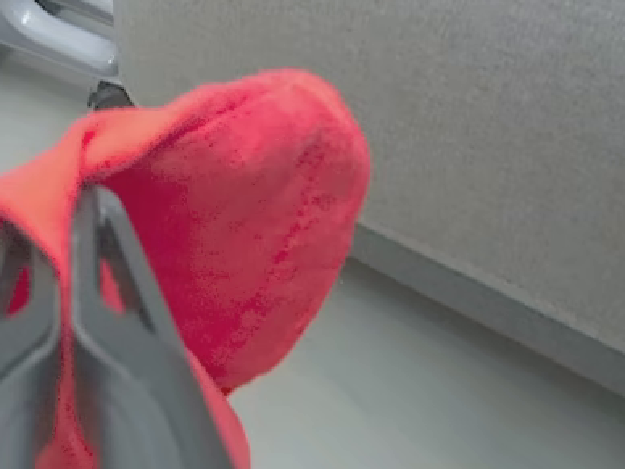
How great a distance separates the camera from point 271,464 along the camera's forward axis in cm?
55.2

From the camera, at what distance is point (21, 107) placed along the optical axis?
0.756 metres

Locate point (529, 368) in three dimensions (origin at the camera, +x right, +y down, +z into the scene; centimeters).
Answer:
(14.3, 9.1, 61.6)

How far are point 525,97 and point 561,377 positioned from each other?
0.872ft

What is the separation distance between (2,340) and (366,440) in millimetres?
517

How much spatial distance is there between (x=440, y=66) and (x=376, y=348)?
0.255m

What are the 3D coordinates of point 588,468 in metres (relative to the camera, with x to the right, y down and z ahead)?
(0.166, 0.145, 0.572)

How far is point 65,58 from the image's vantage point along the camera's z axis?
2.343ft

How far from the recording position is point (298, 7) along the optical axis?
44.3cm

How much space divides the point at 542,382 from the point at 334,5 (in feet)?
1.037

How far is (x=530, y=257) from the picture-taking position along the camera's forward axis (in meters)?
0.477

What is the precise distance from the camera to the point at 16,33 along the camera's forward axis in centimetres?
71.7

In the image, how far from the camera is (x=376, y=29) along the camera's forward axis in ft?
1.409

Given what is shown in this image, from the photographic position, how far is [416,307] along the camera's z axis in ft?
2.111

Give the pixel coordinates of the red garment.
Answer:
(247, 197)
